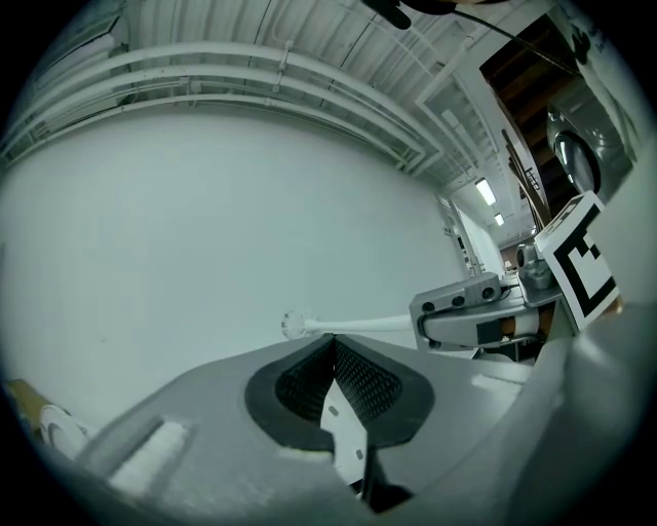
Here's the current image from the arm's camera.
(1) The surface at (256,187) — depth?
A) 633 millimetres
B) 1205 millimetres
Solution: A) 633 millimetres
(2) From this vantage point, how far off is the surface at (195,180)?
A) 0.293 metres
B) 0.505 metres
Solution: B) 0.505 metres
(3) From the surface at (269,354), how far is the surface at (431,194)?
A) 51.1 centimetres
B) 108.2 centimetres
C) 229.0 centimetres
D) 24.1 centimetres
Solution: C) 229.0 centimetres
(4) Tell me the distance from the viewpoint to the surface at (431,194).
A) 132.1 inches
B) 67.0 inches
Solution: B) 67.0 inches
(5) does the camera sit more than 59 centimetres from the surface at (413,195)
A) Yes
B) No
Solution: A) Yes
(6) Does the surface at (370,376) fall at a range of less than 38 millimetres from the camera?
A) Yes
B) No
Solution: B) No
